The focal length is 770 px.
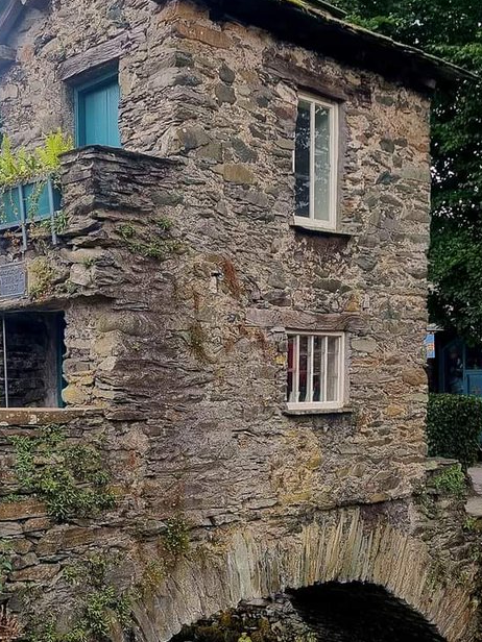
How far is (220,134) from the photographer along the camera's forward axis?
8.56m

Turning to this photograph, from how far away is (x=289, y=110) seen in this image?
947cm

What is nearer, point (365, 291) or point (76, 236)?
point (76, 236)

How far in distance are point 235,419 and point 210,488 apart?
0.83 m

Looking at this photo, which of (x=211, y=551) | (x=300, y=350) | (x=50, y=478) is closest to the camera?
(x=50, y=478)

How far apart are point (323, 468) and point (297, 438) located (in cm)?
62

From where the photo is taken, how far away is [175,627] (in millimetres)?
7337

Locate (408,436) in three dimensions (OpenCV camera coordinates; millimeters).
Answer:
(2357, 1631, 10694)

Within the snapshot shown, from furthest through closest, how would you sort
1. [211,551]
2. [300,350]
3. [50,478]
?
[300,350], [211,551], [50,478]

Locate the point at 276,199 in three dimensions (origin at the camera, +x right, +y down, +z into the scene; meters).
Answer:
(0.41, -1.36, 9.16)

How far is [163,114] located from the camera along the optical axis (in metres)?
8.35

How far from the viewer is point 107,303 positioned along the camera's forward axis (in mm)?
7455

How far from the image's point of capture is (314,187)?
32.5ft

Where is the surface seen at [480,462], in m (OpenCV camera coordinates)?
(6.52, 3.86, 20.60)

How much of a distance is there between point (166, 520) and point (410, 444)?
14.6ft

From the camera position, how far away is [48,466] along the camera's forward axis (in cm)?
674

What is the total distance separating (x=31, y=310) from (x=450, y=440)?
1031cm

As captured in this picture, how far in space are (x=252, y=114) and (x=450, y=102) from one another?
24.7 feet

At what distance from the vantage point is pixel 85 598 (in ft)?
22.2

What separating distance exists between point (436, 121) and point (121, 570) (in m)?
11.6

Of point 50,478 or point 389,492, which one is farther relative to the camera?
point 389,492

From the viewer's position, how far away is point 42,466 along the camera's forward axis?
6715 mm

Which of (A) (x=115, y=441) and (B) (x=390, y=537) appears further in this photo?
(B) (x=390, y=537)
